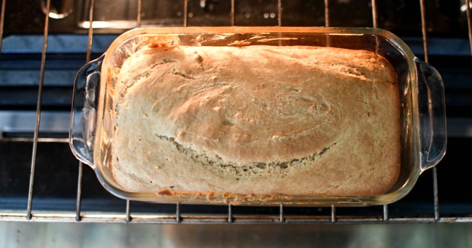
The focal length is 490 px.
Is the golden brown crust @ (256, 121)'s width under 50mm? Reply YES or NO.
NO
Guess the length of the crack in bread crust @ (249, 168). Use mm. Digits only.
130
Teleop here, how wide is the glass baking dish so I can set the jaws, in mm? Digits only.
132
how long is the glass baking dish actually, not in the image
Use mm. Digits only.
278
